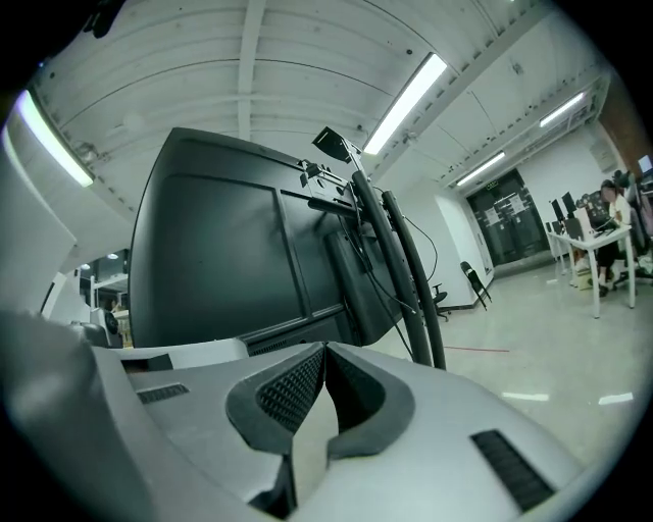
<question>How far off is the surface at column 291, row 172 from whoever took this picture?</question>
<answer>Maybe 436 millimeters.</answer>
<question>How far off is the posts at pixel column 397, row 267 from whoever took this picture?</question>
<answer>Maybe 396 millimeters.</answer>
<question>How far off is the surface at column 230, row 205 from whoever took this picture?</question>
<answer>Maybe 267 millimeters.</answer>
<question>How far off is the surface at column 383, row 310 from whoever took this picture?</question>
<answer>Maybe 413 millimeters.</answer>
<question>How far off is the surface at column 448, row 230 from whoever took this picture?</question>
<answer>Maybe 2473 millimeters.</answer>
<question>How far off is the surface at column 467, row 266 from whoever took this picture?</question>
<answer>Maybe 2316 millimeters.</answer>
